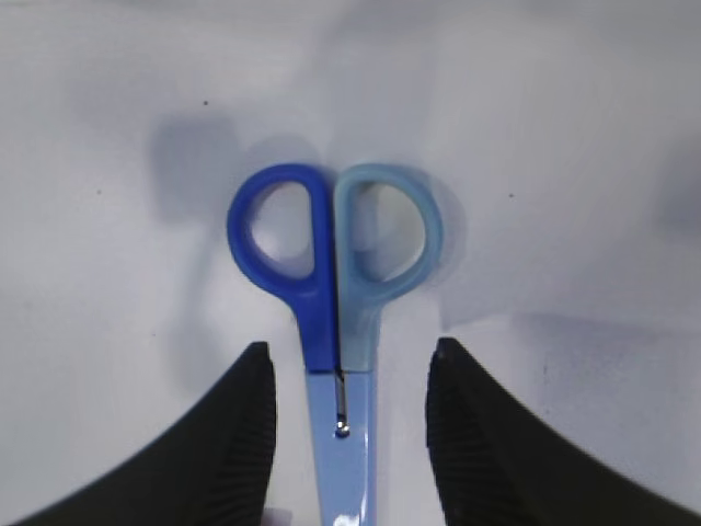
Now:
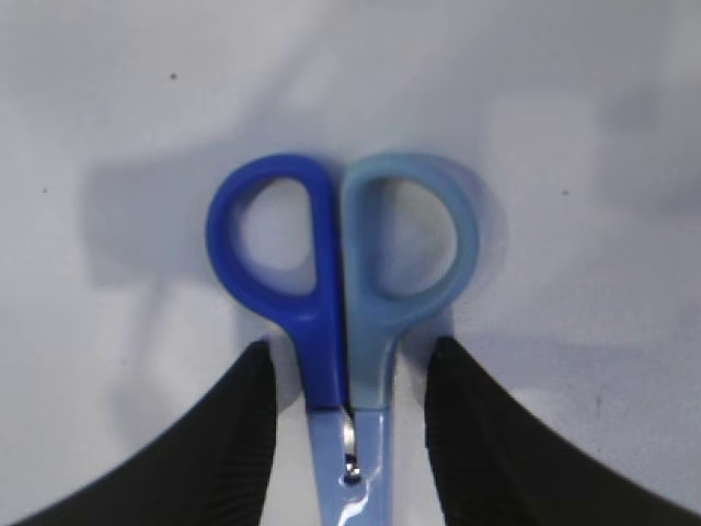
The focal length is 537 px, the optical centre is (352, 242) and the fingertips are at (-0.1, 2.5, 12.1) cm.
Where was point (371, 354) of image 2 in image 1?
[359, 326]
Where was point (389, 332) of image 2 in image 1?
[373, 308]
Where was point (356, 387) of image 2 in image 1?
[346, 353]
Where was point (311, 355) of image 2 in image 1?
[310, 327]
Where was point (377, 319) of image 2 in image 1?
[363, 297]
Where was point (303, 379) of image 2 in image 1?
[303, 347]
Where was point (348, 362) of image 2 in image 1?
[340, 332]
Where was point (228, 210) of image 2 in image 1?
[245, 209]
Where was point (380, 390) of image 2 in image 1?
[366, 356]
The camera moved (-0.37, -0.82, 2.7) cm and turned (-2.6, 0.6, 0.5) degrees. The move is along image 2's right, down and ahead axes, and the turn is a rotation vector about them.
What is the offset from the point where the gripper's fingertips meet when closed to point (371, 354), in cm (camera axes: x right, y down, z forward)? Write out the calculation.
Same point in image 1: (359, 326)
Lens distortion: small
With the camera's turn undone = (359, 326) rotated by (2.6, -0.6, -0.5) degrees = (354, 301)
Shift in y = 301 − 354 = -53 px
Pixels from centre = 301 − 242 = 59 px
Depth = (focal length × move down − pixels from centre × move ahead) ÷ shift = (537 × (-0.82) − 59 × 2.7) ÷ (-53) = (-440.34 − 159.3) ÷ (-53) = -599.64 ÷ (-53) = 11.3 cm
Right of the camera = (x − centre x) × depth ÷ focal length = (371 − 352) × 11.3 ÷ 537 = 0.4 cm
Down from the camera = (y − centre y) × depth ÷ focal length = (354 − 242) × 11.3 ÷ 537 = 2.4 cm
From the fingertips = (right, down, depth) − fingertips = (0.4, 2.4, 11.3) − (-0.1, 2.5, 12.1) = (0.5, -0.1, -0.8) cm
Is that point where the fingertips would close? yes
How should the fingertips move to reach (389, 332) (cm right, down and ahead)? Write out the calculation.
Same point in image 1: (373, 308)
Lens distortion: small
With the camera's turn undone = (373, 308) rotated by (2.6, -0.6, -0.5) degrees = (368, 283)
Shift in y = 283 − 332 = -49 px
Pixels from centre = 283 − 242 = 41 px
Depth = (focal length × move down − pixels from centre × move ahead) ÷ shift = (537 × (-0.82) − 41 × 2.7) ÷ (-49) = (-440.34 − 110.7) ÷ (-49) = -551.04 ÷ (-49) = 11.2 cm
Right of the camera = (x − centre x) × depth ÷ focal length = (389 − 352) × 11.2 ÷ 537 = 0.8 cm
Down from the camera = (y − centre y) × depth ÷ focal length = (332 − 242) × 11.2 ÷ 537 = 1.9 cm
From the fingertips = (right, down, depth) − fingertips = (0.8, 1.9, 11.2) − (-0.1, 2.5, 12.1) = (0.9, -0.6, -0.9) cm
Is that point where the fingertips would close? yes
